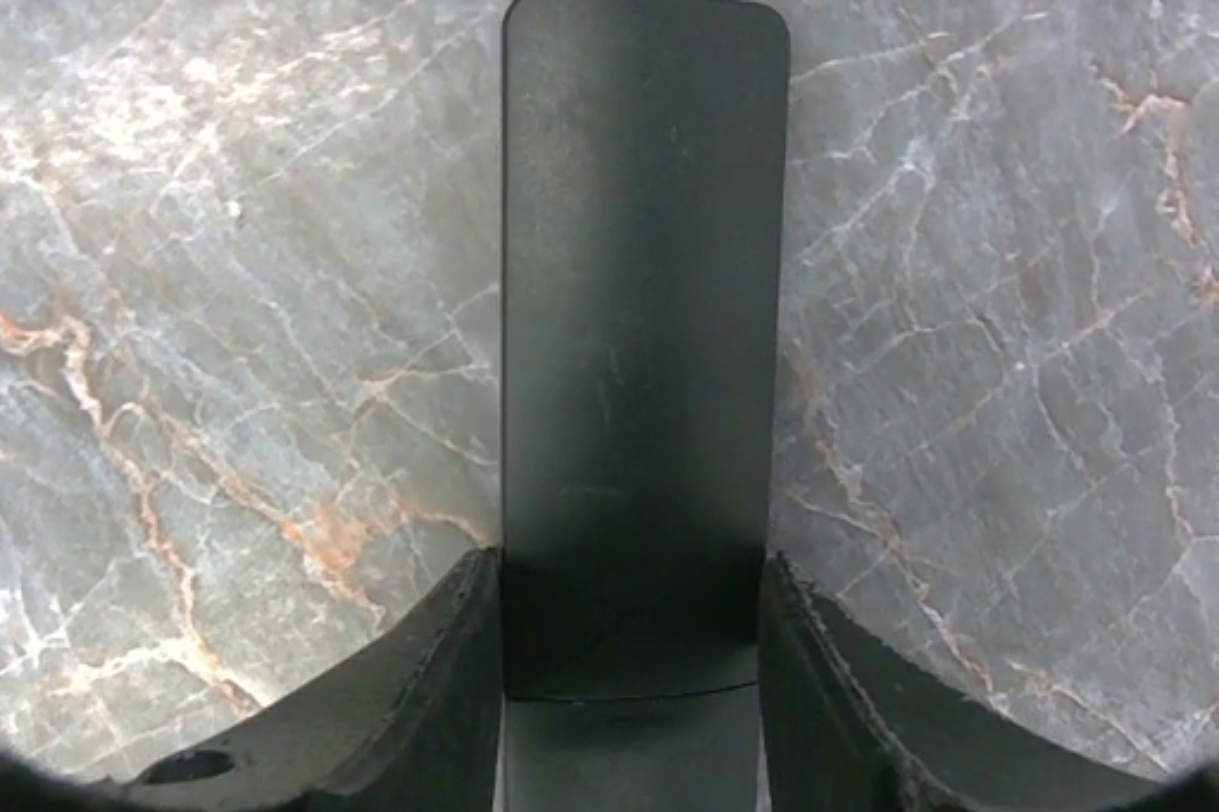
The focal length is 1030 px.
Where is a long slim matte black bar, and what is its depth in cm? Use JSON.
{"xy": [646, 75], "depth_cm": 13.0}
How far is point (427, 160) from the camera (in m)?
0.143
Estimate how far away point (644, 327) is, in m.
0.135
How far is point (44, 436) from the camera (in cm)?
14.4
